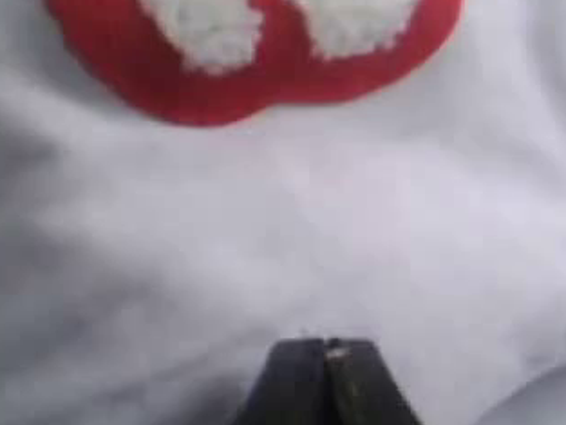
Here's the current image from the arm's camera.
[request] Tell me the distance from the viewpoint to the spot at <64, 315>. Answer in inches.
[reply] Around 5.8 in.
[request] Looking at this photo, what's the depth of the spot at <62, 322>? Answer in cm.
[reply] 14.8 cm or so.
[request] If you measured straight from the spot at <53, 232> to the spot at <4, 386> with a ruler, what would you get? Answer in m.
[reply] Close to 0.026 m.
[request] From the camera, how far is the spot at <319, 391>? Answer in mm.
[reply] Looks like 100 mm.
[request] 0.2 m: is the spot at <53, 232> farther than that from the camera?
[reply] No
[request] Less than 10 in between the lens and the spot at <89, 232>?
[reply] Yes
